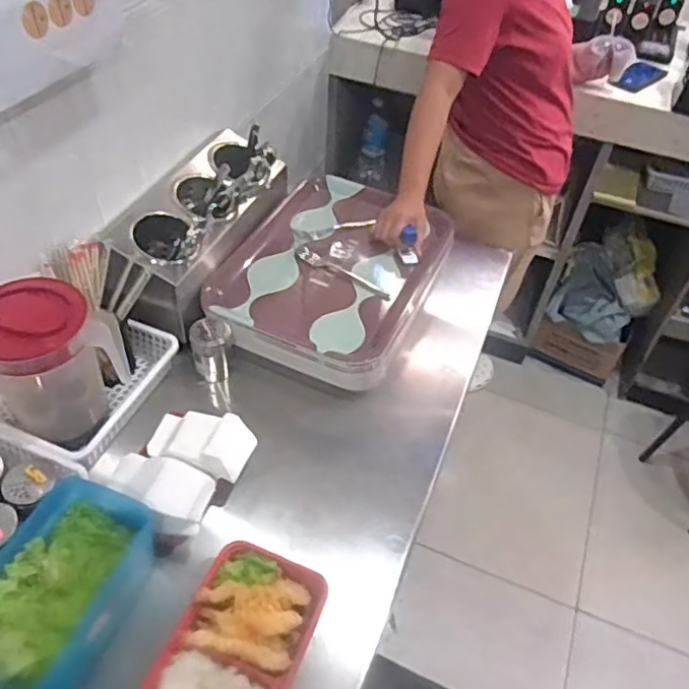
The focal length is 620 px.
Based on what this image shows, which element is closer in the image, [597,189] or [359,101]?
[597,189]

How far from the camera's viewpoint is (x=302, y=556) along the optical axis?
0.841m

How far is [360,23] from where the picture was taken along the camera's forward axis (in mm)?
1727

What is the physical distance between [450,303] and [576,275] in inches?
38.02

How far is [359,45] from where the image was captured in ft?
5.441

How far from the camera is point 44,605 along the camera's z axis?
68.3 cm

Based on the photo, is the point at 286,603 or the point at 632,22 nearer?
the point at 286,603

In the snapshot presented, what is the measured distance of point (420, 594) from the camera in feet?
5.209

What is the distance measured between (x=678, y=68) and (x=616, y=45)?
1.337 ft

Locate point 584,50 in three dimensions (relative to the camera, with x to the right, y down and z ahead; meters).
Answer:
(0.561, -0.687, 1.459)

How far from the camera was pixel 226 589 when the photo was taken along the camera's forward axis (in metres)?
0.731

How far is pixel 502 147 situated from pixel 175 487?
3.362 feet

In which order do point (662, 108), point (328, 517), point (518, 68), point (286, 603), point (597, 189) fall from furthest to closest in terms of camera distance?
point (597, 189) > point (662, 108) > point (518, 68) > point (328, 517) > point (286, 603)

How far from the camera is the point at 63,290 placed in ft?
2.586

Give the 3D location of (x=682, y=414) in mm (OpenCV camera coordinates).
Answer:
(1138, 234, 2104)

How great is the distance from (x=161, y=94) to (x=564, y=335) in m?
1.619

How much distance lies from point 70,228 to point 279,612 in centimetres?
60.6

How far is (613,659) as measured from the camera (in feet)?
5.167

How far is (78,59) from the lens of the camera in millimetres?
774

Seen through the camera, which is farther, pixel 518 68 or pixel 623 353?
pixel 623 353

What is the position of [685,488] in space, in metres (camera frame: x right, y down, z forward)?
(1.100, 0.464, 2.015)

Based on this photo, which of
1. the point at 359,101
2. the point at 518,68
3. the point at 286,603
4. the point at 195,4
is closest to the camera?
the point at 286,603

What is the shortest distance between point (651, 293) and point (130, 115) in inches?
71.37
